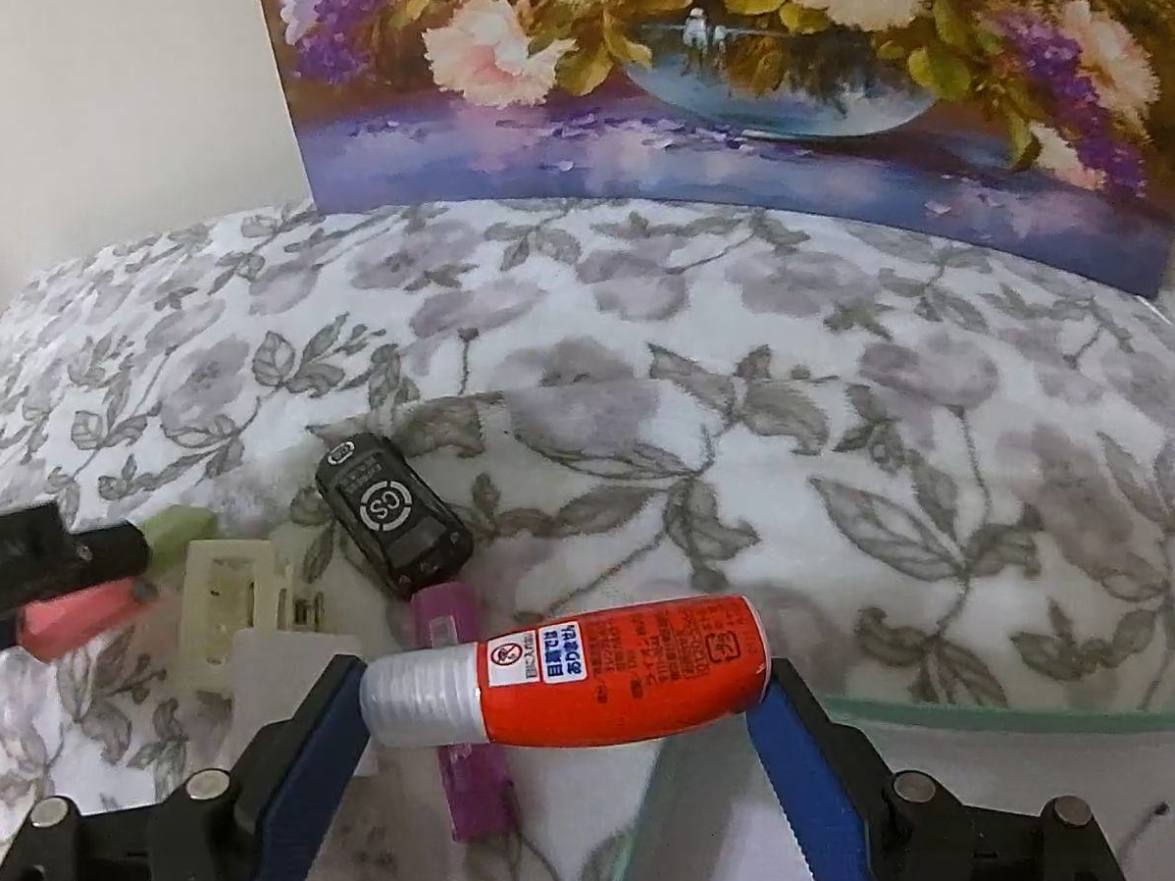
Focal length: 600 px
If a robot sorting these two by position mixed up its rule and ordered them left-to-right instead of right-to-left, which comes first, the pink eraser block seen at (55, 625) or the orange glue bottle seen at (628, 674)?
[a] the pink eraser block
[b] the orange glue bottle
-> a
A robot must reject the incorrect claim about distance to the camera. Which does it reject: the orange glue bottle seen at (628, 674) is nearer or the pink eraser block seen at (55, 625) is nearer?
[a] the orange glue bottle is nearer
[b] the pink eraser block is nearer
-> b
Using only one horizontal arrow key, which one, left or right, walks a crosshair from the orange glue bottle seen at (628, 674) onto the pink eraser block seen at (55, 625)?
[a] left
[b] right
-> a
